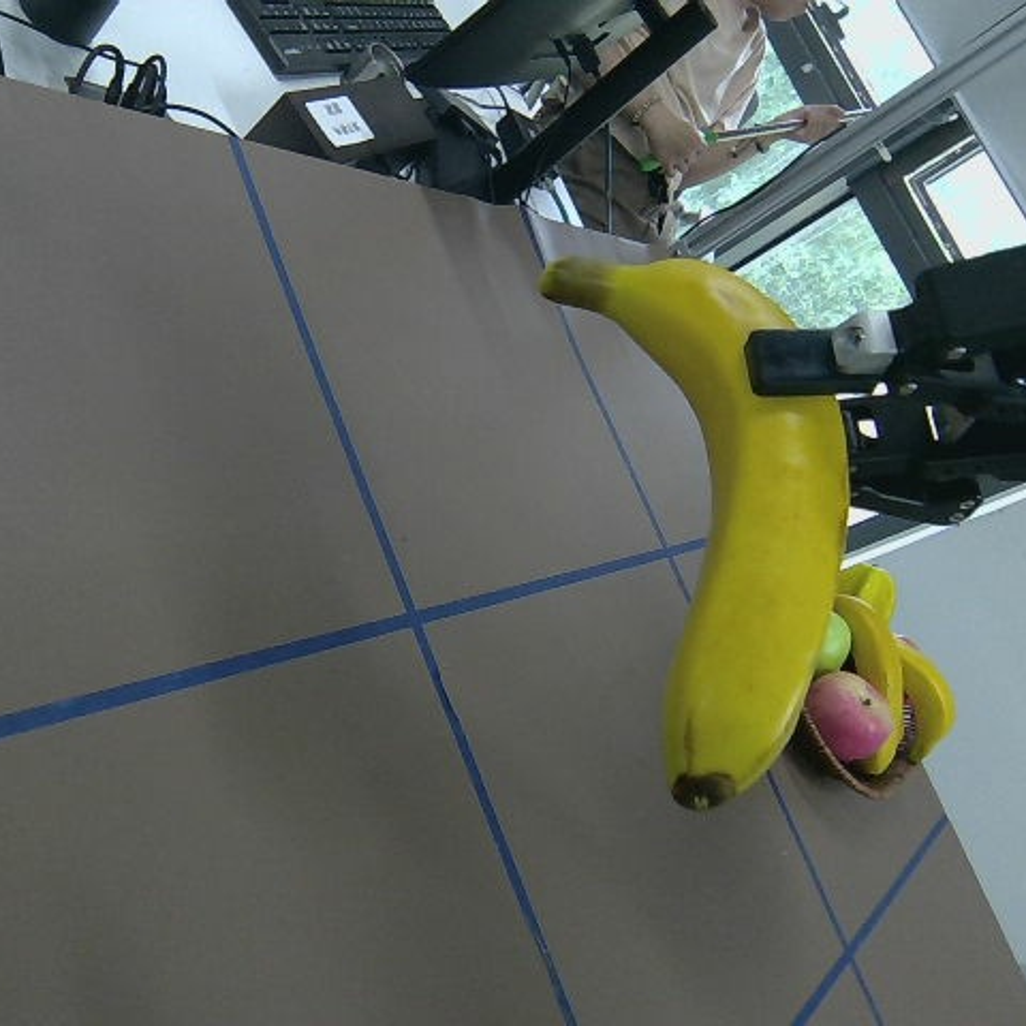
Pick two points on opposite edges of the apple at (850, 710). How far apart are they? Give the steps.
Actual size: about 6.8 cm
Edge pixels: (823, 738), (873, 688)
Size in pixels = sqrt((873 - 823)^2 + (738 - 688)^2) = 71 px
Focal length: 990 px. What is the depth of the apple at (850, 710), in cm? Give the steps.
Depth = focal length * actual size / size in pixels = 990 * 6.8 / 71 = 94.8 cm
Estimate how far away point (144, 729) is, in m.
0.506
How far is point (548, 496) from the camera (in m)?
0.870
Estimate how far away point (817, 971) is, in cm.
85.2
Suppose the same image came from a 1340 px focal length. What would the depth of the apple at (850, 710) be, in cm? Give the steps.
Depth = focal length * actual size / size in pixels = 1340 * 6.8 / 71 = 128.3 cm
